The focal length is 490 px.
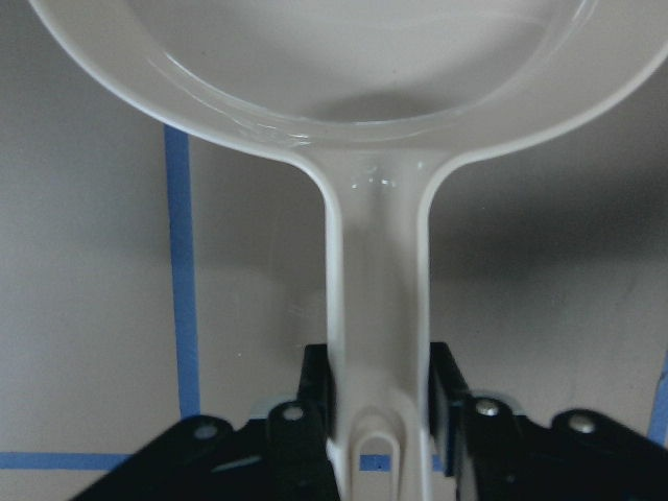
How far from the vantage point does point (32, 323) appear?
223 millimetres

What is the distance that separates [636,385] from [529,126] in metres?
0.162

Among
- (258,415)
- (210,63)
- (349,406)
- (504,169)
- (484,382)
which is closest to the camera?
(258,415)

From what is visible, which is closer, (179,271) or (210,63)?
(210,63)

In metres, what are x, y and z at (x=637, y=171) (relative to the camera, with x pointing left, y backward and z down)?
(-0.132, -0.219, -0.035)

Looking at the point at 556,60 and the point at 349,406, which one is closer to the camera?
the point at 349,406

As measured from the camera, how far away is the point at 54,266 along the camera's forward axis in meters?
0.217

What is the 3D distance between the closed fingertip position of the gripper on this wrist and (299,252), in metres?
0.078

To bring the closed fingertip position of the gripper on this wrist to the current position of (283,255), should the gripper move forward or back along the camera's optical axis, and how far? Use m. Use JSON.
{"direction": "forward", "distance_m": 0.061}

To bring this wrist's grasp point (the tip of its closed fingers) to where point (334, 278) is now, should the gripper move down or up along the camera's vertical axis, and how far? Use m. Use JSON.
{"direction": "up", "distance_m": 0.030}

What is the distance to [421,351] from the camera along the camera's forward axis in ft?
0.491

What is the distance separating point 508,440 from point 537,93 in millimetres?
144

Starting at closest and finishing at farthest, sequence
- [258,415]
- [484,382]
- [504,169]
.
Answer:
1. [258,415]
2. [504,169]
3. [484,382]

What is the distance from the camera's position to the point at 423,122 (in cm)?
20.0

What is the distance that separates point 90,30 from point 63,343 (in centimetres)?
14.2

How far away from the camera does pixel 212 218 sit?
215mm

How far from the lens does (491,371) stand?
0.783ft

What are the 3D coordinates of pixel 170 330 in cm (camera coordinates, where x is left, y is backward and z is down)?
(8.0, -22.6, 3.8)

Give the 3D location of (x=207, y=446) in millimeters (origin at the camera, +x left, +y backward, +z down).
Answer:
(28, -99, 40)

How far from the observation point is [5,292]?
0.718ft

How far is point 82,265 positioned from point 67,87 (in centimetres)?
7.6

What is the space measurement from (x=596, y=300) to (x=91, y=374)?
0.242 meters

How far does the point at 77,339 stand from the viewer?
226mm

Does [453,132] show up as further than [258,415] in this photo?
Yes

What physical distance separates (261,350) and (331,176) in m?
0.111

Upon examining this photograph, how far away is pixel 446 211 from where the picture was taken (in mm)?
219

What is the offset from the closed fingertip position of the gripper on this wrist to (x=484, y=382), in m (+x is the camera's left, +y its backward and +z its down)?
(-0.058, -0.081, 0.027)
